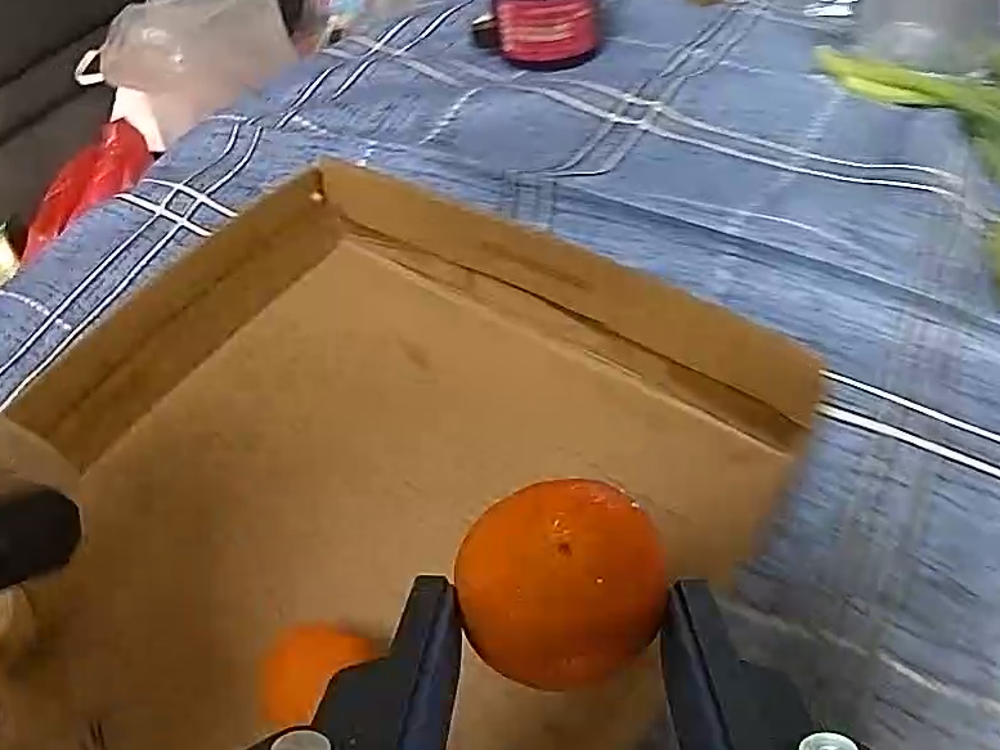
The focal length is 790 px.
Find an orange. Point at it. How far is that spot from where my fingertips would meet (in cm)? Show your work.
Where the fingertips would meet: pixel (558, 610), depth ≈ 12.9 cm
Orange: pixel (563, 582), depth ≈ 10.6 cm
Forward = object depth - fingertip depth = 10.6 - 12.9 = -2.3 cm
Right of the fingertips ≈ 0.0 cm
Down from the fingertips ≈ -1.1 cm
Straight-line distance = √(forward² + right² + down²) = √((-2.3)² + 0.0² + (-1.1)²) = 2.5 cm
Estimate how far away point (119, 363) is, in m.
0.24
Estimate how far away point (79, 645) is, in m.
0.20
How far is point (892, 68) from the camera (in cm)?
35.0
